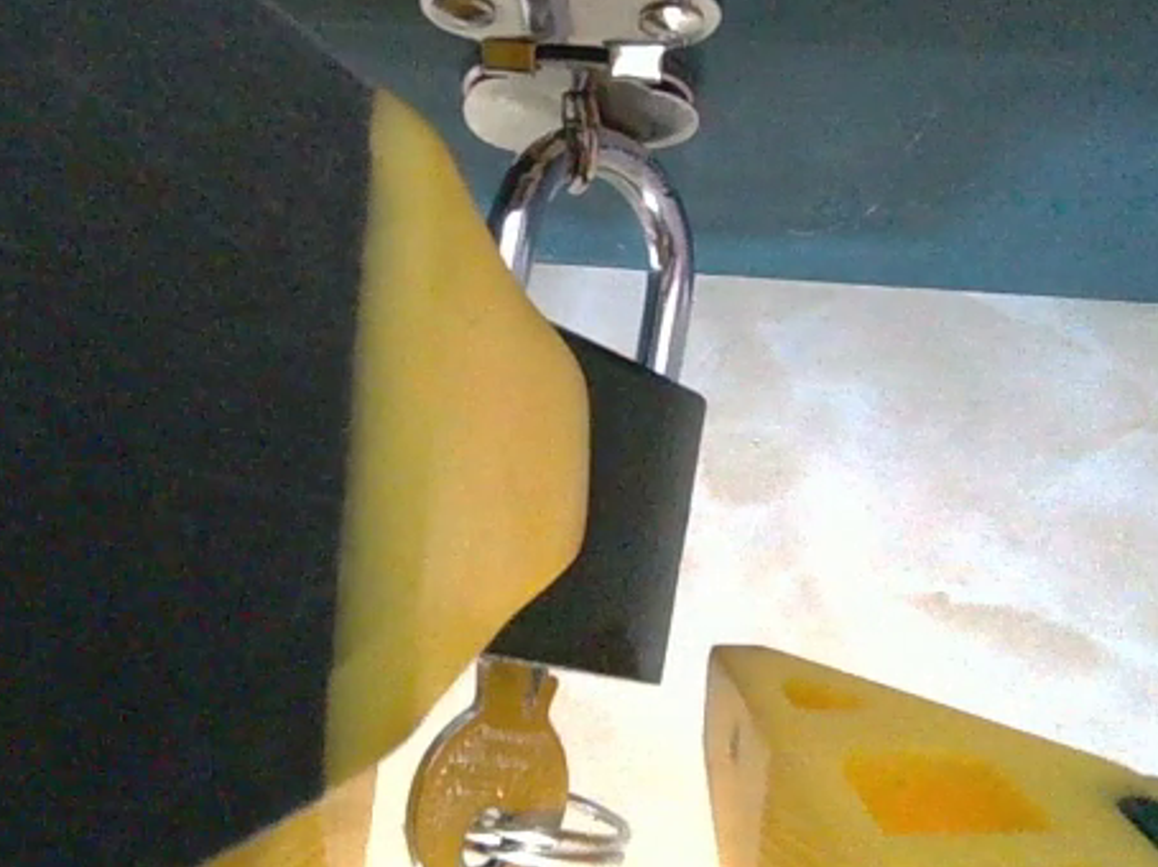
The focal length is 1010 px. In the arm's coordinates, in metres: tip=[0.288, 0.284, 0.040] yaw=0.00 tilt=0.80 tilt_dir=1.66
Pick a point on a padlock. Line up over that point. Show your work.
Padlock: at (600, 618)
Going straight down, the gripper lands at: (565, 692)
Gap right in the picture ~ 0.006 m
Gap up in the picture ~ 0.006 m
Picture right, in the arm's axes = (cos(yaw), sin(yaw)) = (cos(0.00), sin(0.00)) = (1.000, 0.000)
Picture up, in the arm's axes = (-sin(yaw), cos(yaw)) = (0.000, 1.000)
Move = gap right * picture right + gap up * picture up = 0.006 * (1.000, 0.000) + 0.006 * (0.000, 1.000) = (0.006, 0.006) m
Goal = tip + move = (0.288, 0.284) + (0.006, 0.006) = (0.294, 0.290) m
Length of the move = sqrt(0.006**2 + 0.006**2) = 0.008 m
Already lined up (within 0.02 m)? 0.008 < 0.02, so yes
